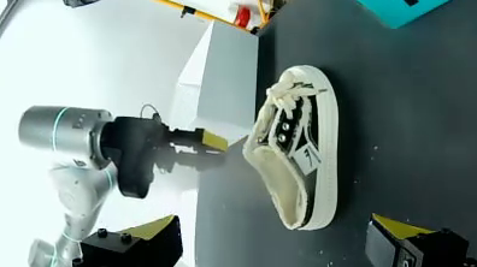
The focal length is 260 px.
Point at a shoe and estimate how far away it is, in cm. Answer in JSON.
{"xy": [292, 143], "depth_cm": 33.0}
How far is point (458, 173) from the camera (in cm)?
20.2
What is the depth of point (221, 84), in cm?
57.0
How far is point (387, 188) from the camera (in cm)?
27.2
